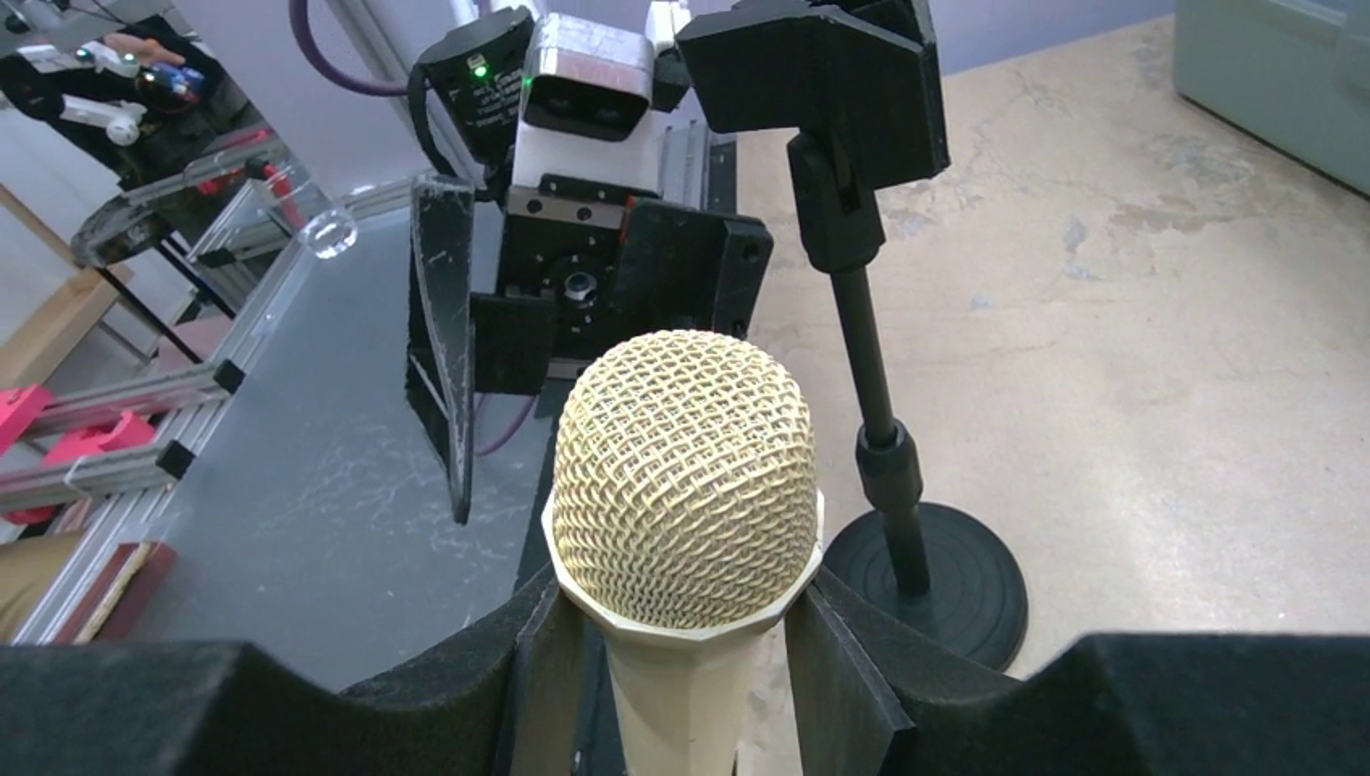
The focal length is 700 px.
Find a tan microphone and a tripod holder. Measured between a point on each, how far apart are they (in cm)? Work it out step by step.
Tan microphone: at (682, 516), depth ≈ 9.8 cm
Tripod holder: at (915, 556), depth ≈ 33.4 cm
Offset across the image ≈ 12.2 cm
Depth offset = 33.4 - 9.8 = 23.6 cm
Distance = √(offset across the image² + depth offset²) = √(12.2² + 23.6²) = 26.6 cm
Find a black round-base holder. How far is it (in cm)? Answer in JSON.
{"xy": [968, 613], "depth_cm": 35.1}
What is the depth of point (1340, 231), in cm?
44.5
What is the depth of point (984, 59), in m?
0.705
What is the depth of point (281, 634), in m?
0.496
